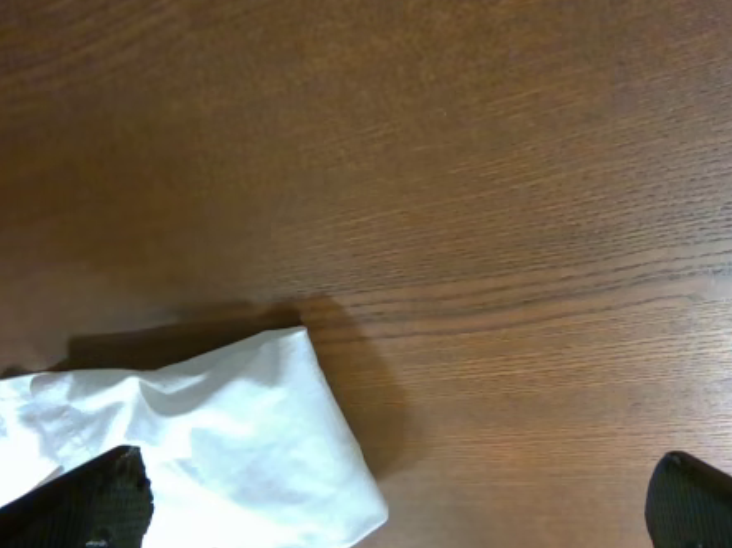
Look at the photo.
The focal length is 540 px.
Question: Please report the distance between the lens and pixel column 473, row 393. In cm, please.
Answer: 28.2 cm

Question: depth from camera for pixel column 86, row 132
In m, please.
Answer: 0.284 m

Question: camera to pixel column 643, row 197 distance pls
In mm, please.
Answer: 215 mm

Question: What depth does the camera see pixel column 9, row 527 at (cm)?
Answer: 6.6 cm

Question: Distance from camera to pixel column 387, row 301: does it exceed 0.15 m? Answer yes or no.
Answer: yes

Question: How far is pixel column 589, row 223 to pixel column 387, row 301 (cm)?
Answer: 10.4 cm

